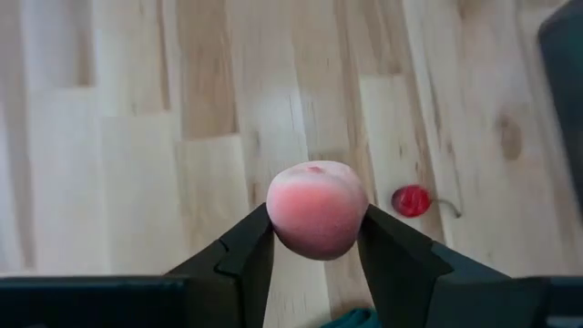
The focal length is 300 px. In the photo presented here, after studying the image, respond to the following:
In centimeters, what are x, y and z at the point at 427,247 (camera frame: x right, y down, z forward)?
(3.3, 2.0, 7.1)

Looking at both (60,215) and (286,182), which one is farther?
(60,215)

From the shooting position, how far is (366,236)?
93 mm

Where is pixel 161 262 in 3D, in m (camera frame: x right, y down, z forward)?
(-0.084, 0.062, 0.188)

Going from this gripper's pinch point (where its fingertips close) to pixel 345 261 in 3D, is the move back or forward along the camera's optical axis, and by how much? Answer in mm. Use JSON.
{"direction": "forward", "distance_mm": 89}

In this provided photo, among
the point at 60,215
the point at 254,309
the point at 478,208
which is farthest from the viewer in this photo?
the point at 478,208

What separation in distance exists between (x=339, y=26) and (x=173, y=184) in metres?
0.163

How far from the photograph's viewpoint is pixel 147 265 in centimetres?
18.7

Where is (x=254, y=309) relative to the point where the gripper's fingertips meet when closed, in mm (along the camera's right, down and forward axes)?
(-20, 16, -36)

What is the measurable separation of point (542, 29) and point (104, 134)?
0.329m

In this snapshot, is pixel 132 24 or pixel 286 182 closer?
pixel 286 182

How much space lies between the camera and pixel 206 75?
20.4 cm

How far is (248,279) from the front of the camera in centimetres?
6.5

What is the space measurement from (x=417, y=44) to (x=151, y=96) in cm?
19.6

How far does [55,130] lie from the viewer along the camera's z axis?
0.192 meters

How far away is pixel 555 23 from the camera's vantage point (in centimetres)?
21.3

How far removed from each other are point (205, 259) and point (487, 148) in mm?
225

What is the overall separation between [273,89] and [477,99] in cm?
15.3

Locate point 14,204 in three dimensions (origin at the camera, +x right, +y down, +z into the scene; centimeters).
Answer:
(-17.6, 2.4, 18.4)

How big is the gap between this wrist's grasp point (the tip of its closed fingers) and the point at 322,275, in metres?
0.102

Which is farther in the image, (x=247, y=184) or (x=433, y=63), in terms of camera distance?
(x=433, y=63)

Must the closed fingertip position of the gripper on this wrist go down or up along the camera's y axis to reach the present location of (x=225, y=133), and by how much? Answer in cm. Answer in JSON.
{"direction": "up", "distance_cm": 4.2}

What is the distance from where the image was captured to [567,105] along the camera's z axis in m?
0.212

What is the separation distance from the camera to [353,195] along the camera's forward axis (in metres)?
0.086

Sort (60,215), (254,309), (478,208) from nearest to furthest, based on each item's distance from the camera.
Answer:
1. (254,309)
2. (60,215)
3. (478,208)

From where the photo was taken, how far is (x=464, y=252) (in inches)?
8.12

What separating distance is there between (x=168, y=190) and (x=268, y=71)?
0.348 ft
